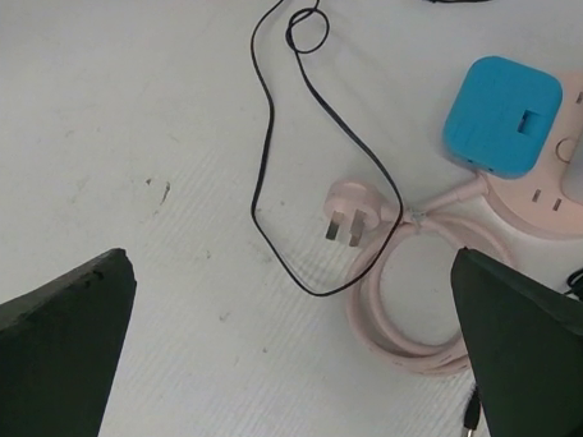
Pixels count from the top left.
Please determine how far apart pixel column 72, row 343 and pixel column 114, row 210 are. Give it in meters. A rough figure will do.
Best guess: 0.31 meters.
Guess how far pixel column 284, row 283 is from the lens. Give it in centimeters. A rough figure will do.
It's about 38 centimeters away.
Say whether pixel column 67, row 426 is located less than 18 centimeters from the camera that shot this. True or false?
True.
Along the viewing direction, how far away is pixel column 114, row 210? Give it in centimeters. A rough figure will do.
40 centimeters or so.
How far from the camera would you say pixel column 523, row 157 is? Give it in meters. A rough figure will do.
Around 0.31 meters.
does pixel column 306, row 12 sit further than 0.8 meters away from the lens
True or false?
False.
